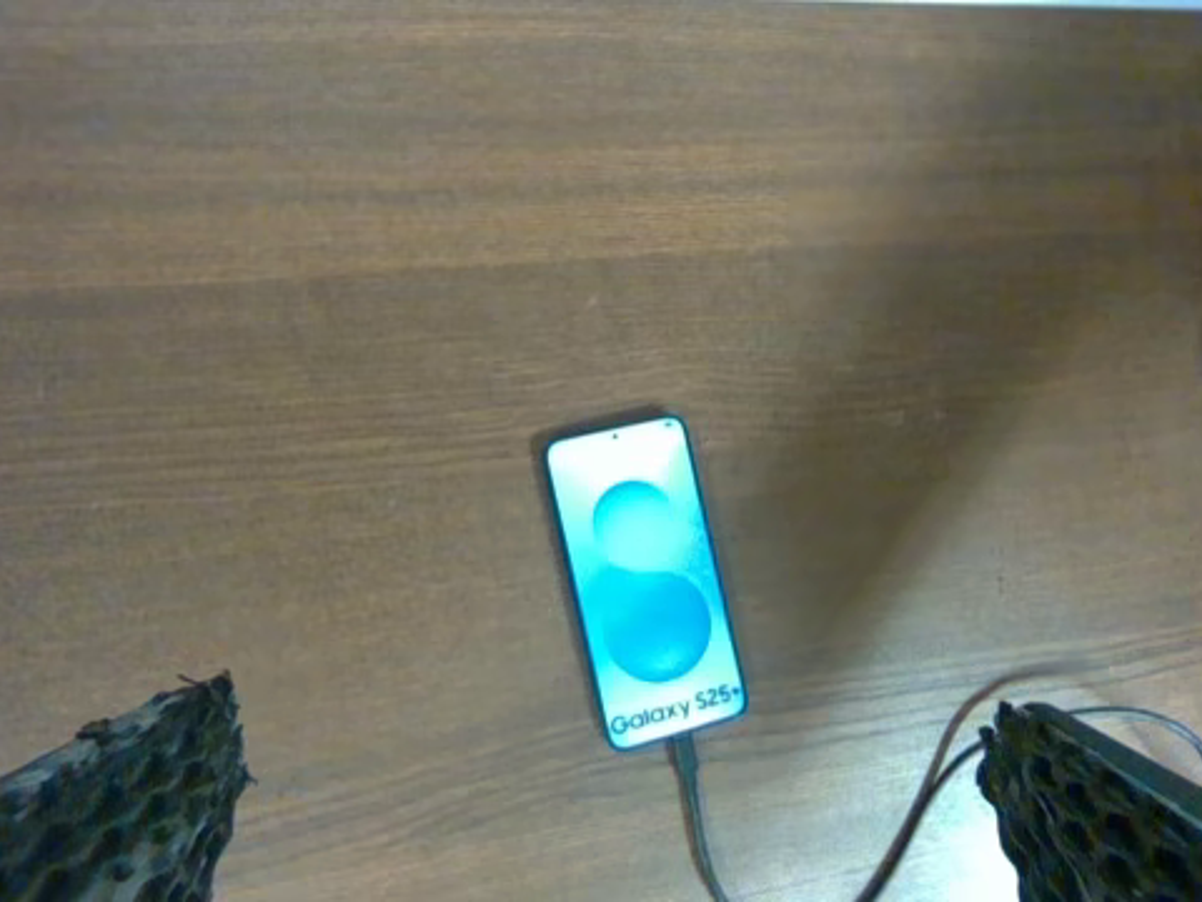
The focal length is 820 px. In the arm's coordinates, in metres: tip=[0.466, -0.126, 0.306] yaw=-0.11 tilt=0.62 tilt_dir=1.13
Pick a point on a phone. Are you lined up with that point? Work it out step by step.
Phone: pixel (619, 467)
Where the gripper would land if lowered straight down: (479, 601)
Offset right in the picture ≈ 0.067 m
Offset up in the picture ≈ 0.068 m
Picture right, in the arm's axes = (cos(yaw), sin(yaw)) = (cos(-0.11), sin(-0.11)) = (0.994, -0.110)
Picture up, in the arm's axes = (-sin(yaw), cos(yaw)) = (0.110, 0.994)
Move = offset right * picture right + offset up * picture up = 0.067 * (0.994, -0.110) + 0.068 * (0.110, 0.994) = (0.074, 0.060) m
New position = tip + move = (0.466, -0.126) + (0.074, 0.060) = (0.540, -0.066) m
Length of the move = sqrt(0.074^2 + 0.060^2) = 0.095 m
Lined up (within 0.02 m)? 0.095 >= 0.02, so no
